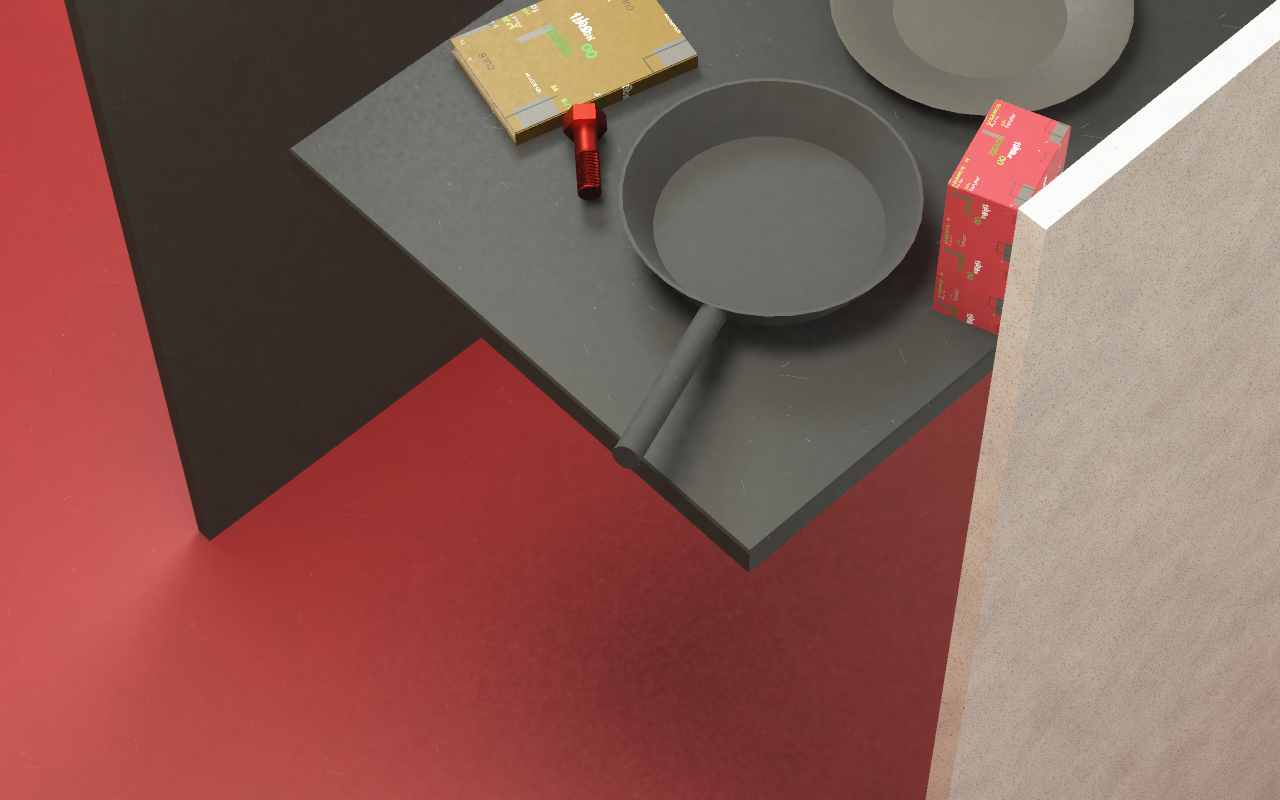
Estimate how far from the lens the bolt seen at <585, 141> is.
A) 3.7 feet
B) 7.7 feet
C) 1.8 feet
B)
What is the distance between the book seen at <570, 59> and the box seen at <990, 209>, measured point to point?
A) 4.8 feet
B) 1.4 feet
C) 8.7 feet
D) 2.6 feet
B)
Looking at this photo, what's the depth of the box seen at <990, 209>?
A) 12.8 feet
B) 42.7 feet
C) 23.4 feet
D) 7.0 feet
D)
The surface at <478, 7> from the surface at <949, 8>, distance?
A) 3.7 feet
B) 0.8 feet
C) 2.2 feet
D) 1.3 feet
C)
Which of these is closer to the viewer: the surface at <1254, 142> or the book seen at <570, 59>?
A) the book seen at <570, 59>
B) the surface at <1254, 142>
B)
Given 5.6 feet, is the pan seen at <762, 215> nearer the camera than that?
A) No
B) Yes
A)
Can you estimate how far the surface at <752, 150> is from the pan seen at <762, 215>?
A) 0.4 feet
B) 0.9 feet
C) 0.2 feet
D) 1.8 feet
C)
How far is the surface at <478, 7> beyond the surface at <949, 8> as seen from the camera?
A) 1.7 feet
B) 2.9 feet
A)
